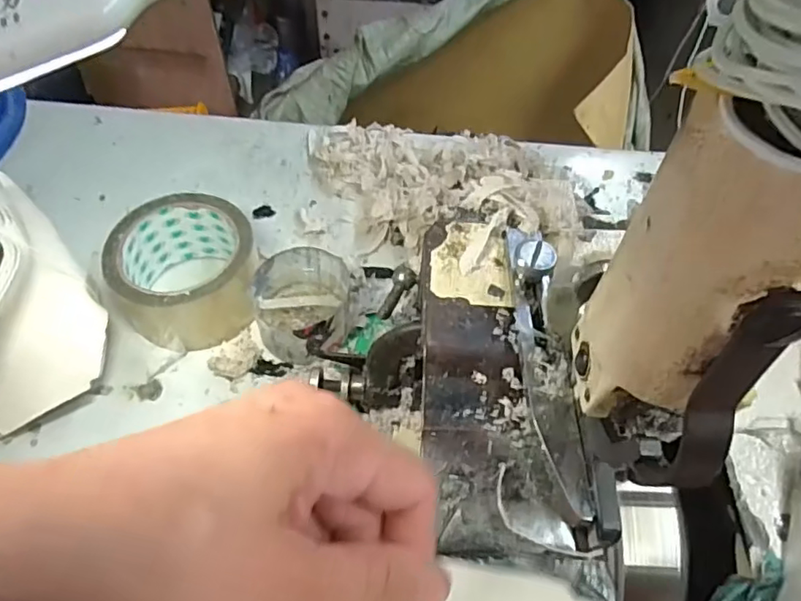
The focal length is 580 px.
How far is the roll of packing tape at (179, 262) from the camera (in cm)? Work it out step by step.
Opposite edges: (100, 261), (258, 261)
True span ≈ 11.6 cm
Span in pixels = 258 - 100 = 158 px
Distance = focal length · true span / span in pixels = 580 · 11.6 / 158 = 42.6 cm
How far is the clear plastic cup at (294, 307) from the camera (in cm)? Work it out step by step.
Opposite edges: (301, 246), (301, 363)
True span ≈ 8.4 cm
Span in pixels = 363 - 246 = 117 px
Distance = focal length · true span / span in pixels = 580 · 8.4 / 117 = 41.6 cm
